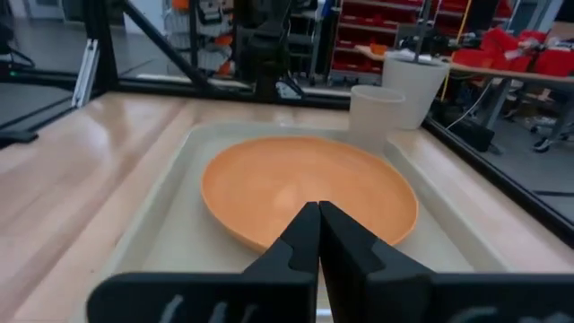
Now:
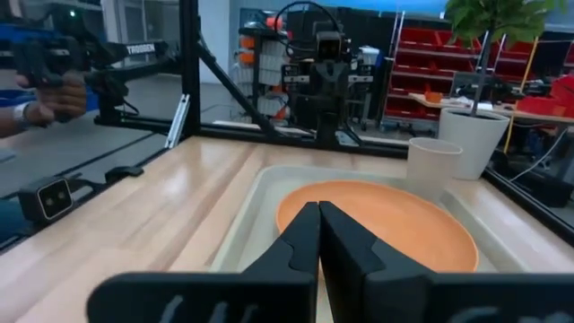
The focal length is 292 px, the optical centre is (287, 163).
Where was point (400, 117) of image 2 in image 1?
[347, 70]
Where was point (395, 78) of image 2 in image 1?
[341, 30]
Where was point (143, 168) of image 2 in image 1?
[38, 132]
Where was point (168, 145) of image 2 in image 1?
[75, 104]
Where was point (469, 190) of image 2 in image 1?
[409, 140]
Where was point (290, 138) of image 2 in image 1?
[225, 92]
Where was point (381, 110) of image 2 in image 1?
[329, 64]
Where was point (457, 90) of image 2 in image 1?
[401, 42]
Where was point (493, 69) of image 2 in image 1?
[433, 22]
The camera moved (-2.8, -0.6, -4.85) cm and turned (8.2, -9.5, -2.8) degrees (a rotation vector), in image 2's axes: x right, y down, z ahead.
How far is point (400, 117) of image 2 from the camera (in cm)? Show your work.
Same point in image 1: (347, 70)
Lens distortion: small
Without the rotation = (347, 70) rotated by (-8.2, 9.5, 2.8) degrees = (400, 115)
Disparity in y = 115 - 117 = -2 px, too small to triangulate
Estimated depth: about 378.2 cm
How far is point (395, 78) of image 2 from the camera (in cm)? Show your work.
Same point in image 1: (341, 30)
Lens distortion: small
Without the rotation = (341, 30) rotated by (-8.2, 9.5, 2.8) degrees = (394, 77)
Disparity in x = 394 - 395 = -1 px, too small to triangulate
Estimated depth: about 375.2 cm
